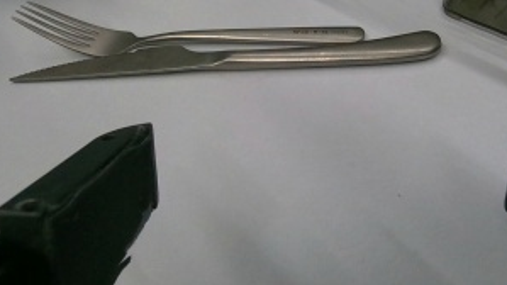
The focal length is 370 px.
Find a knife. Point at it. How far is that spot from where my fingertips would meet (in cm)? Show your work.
Where the fingertips would meet: at (322, 130), depth ≈ 11.2 cm
Knife: at (411, 46), depth ≈ 18.1 cm
Ahead = object depth - fingertip depth = 18.1 - 11.2 = 6.9 cm
Right of the fingertips ≈ 4.9 cm
Down from the fingertips ≈ -3.7 cm
Total distance = √(ahead² + right² + down²) = √(6.9² + 4.9² + (-3.7)²) = 9.2 cm
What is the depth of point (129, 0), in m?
0.248
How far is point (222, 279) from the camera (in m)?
0.123
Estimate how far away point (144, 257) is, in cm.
13.1
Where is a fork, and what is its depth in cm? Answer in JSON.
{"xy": [92, 39], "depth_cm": 21.8}
